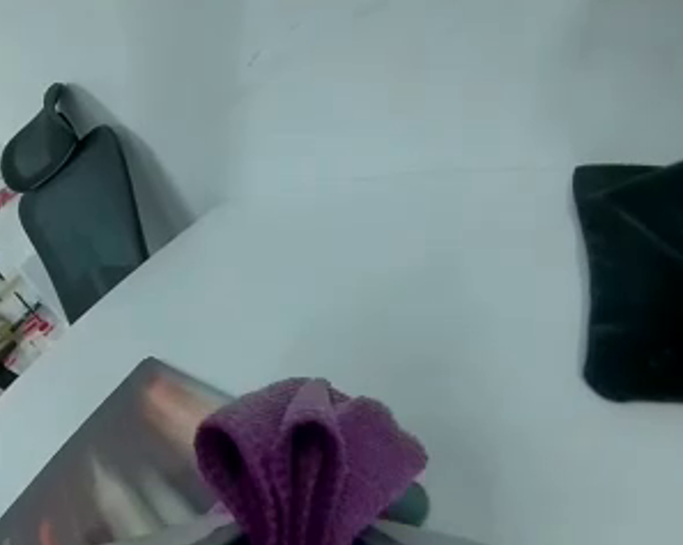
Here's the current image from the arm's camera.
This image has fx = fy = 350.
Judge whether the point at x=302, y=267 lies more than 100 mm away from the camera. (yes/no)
yes
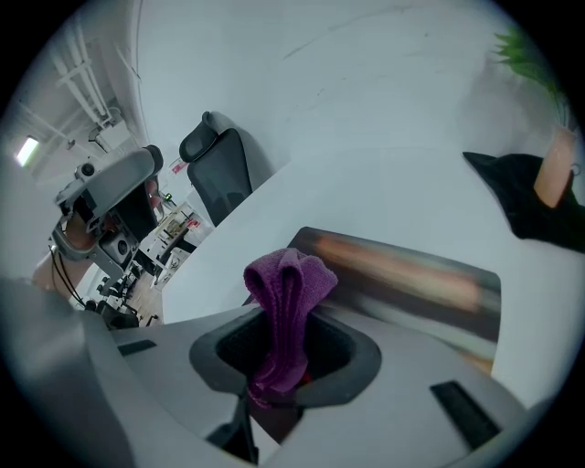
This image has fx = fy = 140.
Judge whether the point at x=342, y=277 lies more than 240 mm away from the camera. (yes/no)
no
